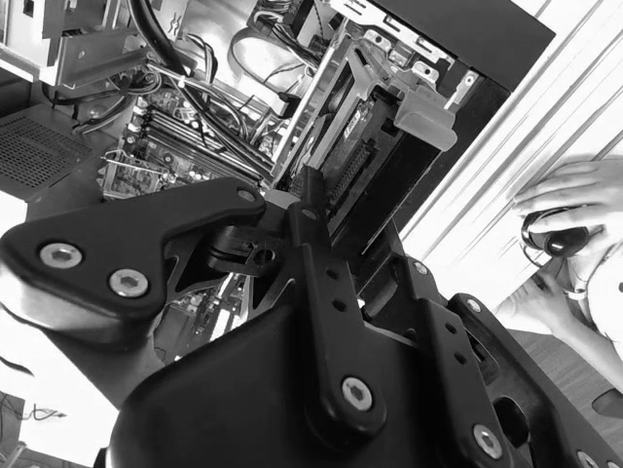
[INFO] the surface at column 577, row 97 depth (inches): 15.1
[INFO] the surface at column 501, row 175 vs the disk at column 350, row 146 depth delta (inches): 11.7
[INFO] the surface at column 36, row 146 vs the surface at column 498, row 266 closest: surface at column 36, row 146
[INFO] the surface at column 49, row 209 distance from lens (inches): 13.4
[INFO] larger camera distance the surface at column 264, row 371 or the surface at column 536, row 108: surface at column 536, row 108
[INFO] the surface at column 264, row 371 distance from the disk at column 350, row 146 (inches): 3.5
